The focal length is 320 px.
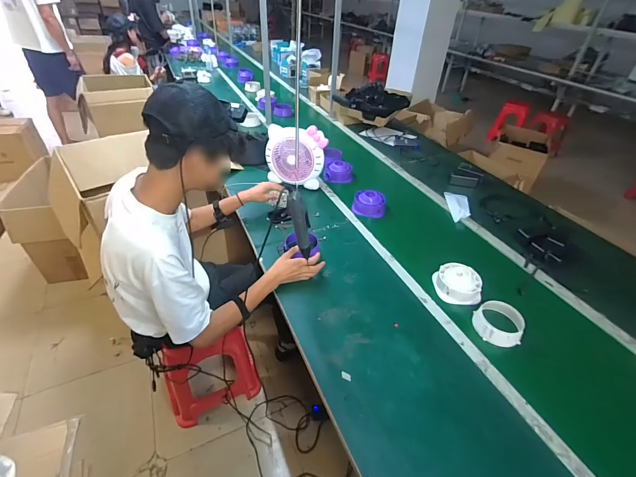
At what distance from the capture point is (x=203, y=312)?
881 millimetres

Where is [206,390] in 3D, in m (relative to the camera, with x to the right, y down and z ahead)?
(-0.528, 0.721, 1.544)

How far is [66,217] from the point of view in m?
1.508

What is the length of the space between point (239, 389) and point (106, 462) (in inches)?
21.55

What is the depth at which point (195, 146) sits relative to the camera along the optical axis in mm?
759

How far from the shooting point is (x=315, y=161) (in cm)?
143.4

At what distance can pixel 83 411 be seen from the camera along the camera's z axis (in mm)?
1429

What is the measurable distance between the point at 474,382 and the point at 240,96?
8.654 ft

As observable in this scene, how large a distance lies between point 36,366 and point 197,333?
1.452m

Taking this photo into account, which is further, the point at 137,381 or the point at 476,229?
the point at 137,381

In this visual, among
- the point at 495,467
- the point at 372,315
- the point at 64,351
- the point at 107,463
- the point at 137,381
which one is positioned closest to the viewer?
the point at 495,467

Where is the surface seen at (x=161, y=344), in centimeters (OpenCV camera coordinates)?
(-56.9, 38.6, 118.8)

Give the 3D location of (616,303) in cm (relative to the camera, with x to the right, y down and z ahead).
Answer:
(100.1, 21.9, 107.3)

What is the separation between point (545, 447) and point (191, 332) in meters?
0.873

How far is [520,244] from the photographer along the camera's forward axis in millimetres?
1275

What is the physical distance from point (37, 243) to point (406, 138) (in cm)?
232.9

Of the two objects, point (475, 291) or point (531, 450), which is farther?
point (475, 291)

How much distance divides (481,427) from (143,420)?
4.612ft

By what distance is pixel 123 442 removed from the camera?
136.7 centimetres

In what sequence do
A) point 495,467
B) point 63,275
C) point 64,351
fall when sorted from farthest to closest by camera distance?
point 63,275 > point 64,351 > point 495,467

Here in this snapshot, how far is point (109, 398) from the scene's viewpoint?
1466mm

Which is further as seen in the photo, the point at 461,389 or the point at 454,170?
the point at 454,170

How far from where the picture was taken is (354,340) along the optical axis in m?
0.894
